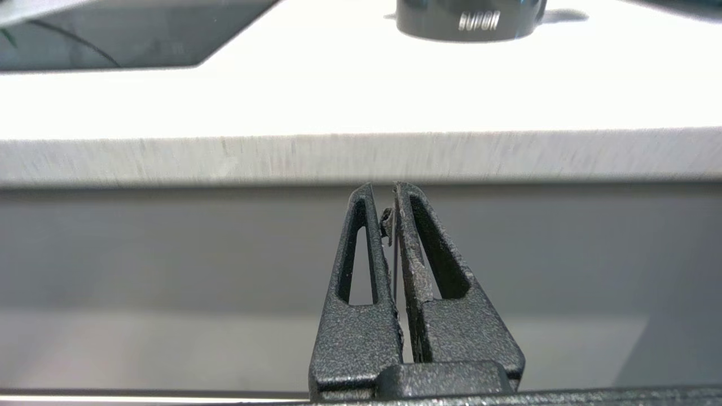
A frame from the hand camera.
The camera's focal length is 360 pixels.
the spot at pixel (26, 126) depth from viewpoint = 23.1 centimeters
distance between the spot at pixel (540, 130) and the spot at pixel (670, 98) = 9.5 centimeters
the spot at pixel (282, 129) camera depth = 21.0 centimeters
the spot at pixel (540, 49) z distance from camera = 30.8 centimeters
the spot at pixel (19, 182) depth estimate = 23.7 centimeters
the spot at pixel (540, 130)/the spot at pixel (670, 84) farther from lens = the spot at pixel (670, 84)
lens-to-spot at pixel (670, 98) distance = 22.1 centimeters
